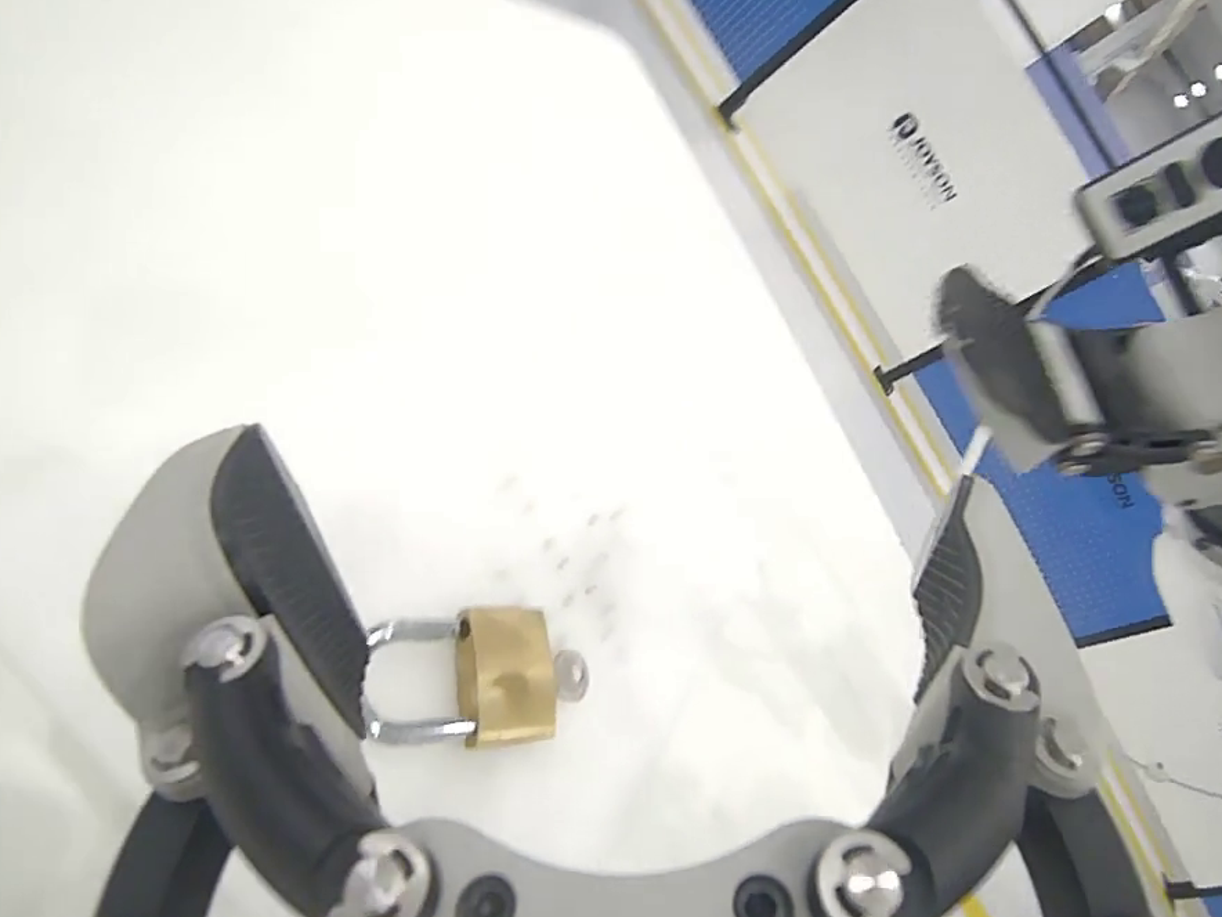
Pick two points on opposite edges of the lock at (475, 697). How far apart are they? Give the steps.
Physical span ≈ 4.4 cm
Edges: (472, 607), (478, 747)
Span in pixels = √((478 − 472)² + (747 − 607)²) = 140 px
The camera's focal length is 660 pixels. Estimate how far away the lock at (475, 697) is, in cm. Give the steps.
Depth = focal length × physical span ÷ span in pixels = 660 × 4.4 ÷ 140 = 20.7 cm
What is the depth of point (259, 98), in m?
0.25
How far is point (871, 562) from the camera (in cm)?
53.5
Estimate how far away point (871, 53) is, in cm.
264.2
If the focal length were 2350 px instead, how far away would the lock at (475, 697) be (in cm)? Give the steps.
Depth = focal length × physical span ÷ span in pixels = 2350 × 4.4 ÷ 140 = 73.9 cm
